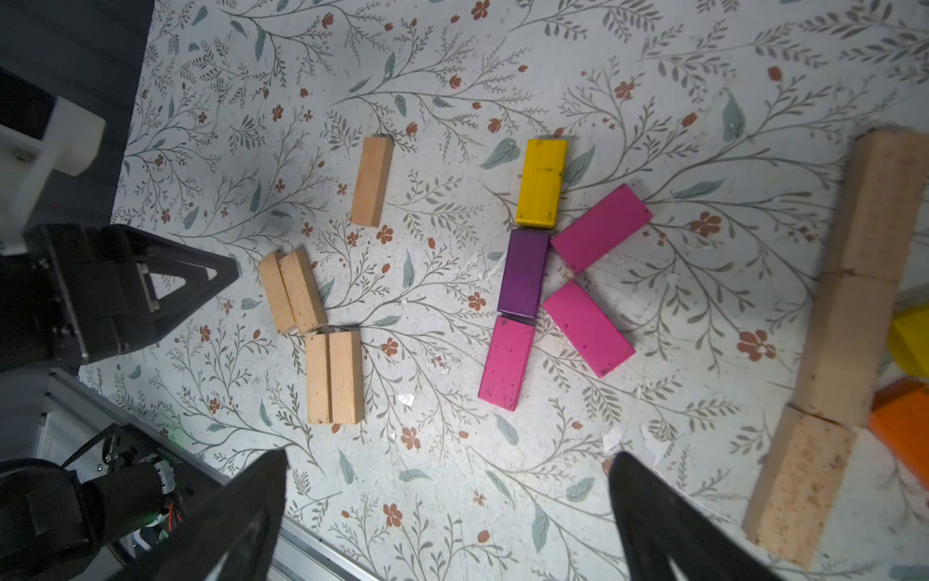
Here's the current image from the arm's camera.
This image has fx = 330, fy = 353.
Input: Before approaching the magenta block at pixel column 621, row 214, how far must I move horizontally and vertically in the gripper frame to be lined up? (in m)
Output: right 0.115 m, then up 0.029 m
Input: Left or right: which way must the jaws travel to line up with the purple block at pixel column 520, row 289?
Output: right
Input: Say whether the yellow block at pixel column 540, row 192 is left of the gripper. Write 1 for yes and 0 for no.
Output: 0
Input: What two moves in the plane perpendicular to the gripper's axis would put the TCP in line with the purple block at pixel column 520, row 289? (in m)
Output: right 0.051 m, then down 0.023 m
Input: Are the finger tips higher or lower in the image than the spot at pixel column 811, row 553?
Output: higher
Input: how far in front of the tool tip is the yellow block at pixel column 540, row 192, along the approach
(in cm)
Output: 18.2 cm
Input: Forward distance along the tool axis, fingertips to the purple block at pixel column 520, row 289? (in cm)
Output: 15.3 cm
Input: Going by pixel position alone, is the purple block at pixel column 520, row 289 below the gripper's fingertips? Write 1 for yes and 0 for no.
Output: 0
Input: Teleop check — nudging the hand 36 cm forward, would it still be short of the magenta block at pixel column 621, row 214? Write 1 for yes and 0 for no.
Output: 0
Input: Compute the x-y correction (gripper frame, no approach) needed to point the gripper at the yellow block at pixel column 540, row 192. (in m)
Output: right 0.065 m, then up 0.037 m
